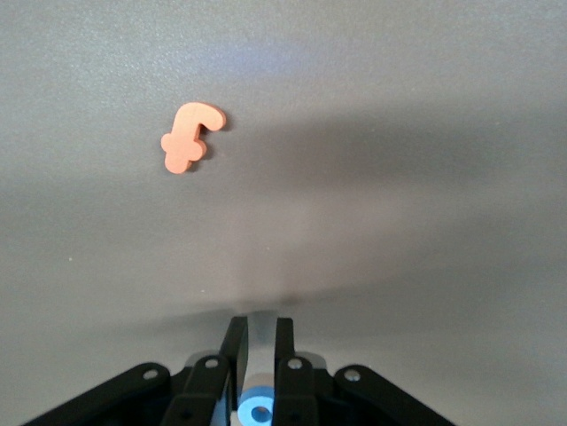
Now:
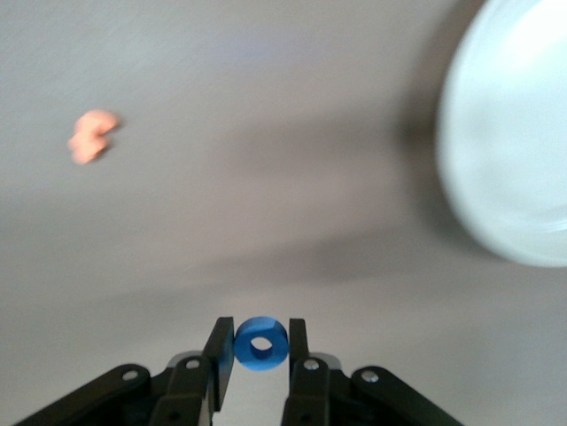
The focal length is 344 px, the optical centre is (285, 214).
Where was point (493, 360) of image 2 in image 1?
out of view
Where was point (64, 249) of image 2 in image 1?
[125, 288]
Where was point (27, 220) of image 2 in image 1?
[82, 245]
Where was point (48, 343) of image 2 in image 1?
hidden
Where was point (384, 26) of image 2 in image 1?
out of view
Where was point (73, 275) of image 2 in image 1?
[132, 322]
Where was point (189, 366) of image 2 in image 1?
on the gripper
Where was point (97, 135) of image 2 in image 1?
[197, 137]
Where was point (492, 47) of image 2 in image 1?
out of view
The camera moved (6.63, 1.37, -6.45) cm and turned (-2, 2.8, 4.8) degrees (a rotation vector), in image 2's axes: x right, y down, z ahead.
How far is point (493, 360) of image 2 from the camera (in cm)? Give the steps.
Match in image 1: out of view, so can't triangulate
Estimated depth ≈ 28.2 cm
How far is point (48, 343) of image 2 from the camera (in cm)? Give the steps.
Match in image 1: hidden, so can't triangulate
Estimated depth ≈ 25.7 cm
